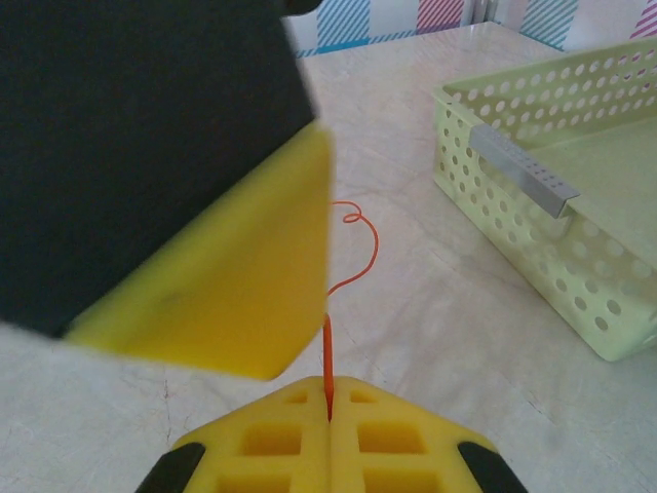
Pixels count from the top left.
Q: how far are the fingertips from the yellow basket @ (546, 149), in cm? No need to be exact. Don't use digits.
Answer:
thirty-six centimetres
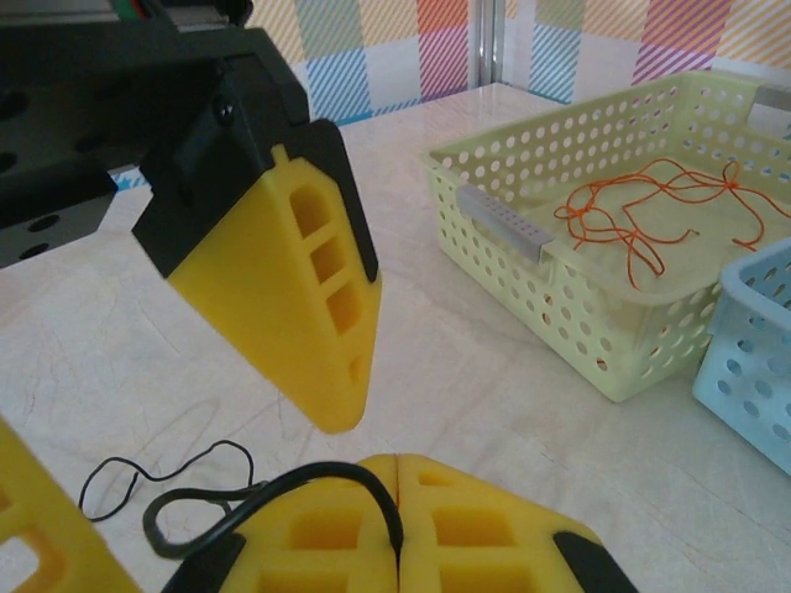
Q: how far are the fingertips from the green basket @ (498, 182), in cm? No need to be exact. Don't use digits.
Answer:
thirty-four centimetres
